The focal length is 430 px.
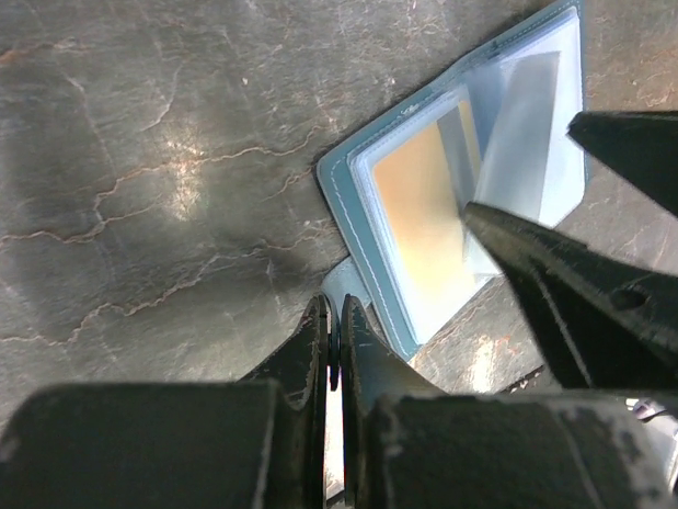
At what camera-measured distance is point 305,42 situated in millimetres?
132

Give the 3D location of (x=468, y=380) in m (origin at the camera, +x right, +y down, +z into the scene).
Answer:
(0.074, 0.072, 0.246)

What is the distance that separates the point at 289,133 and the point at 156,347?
7.8cm

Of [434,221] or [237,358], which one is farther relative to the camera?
[434,221]

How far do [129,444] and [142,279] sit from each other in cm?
9.9

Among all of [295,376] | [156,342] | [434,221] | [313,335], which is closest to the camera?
[295,376]

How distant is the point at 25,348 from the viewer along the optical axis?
4.29 inches

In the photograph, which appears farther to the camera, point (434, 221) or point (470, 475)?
point (434, 221)

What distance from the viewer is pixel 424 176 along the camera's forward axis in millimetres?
171

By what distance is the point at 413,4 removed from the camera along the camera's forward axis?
0.499 feet

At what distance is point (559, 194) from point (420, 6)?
0.450 ft

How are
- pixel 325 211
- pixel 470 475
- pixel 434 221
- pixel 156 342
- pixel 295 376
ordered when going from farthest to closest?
pixel 434 221, pixel 325 211, pixel 156 342, pixel 295 376, pixel 470 475

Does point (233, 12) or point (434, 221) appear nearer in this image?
point (233, 12)

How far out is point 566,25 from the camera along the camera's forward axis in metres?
0.196

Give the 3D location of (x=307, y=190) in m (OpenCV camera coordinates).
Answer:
(-0.011, -0.022, 0.147)

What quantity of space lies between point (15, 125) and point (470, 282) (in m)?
0.183

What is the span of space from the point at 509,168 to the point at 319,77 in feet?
0.338

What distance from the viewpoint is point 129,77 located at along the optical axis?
0.350ft

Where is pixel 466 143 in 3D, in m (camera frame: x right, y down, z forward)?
(0.053, -0.047, 0.179)

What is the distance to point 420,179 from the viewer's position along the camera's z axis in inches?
6.68

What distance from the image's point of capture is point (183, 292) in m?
0.130

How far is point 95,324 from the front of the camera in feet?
0.386
